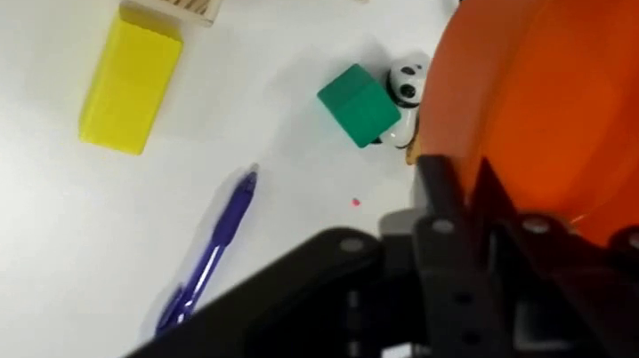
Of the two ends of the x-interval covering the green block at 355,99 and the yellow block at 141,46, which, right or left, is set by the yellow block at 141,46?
left
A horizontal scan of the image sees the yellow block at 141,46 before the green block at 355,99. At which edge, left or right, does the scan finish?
right
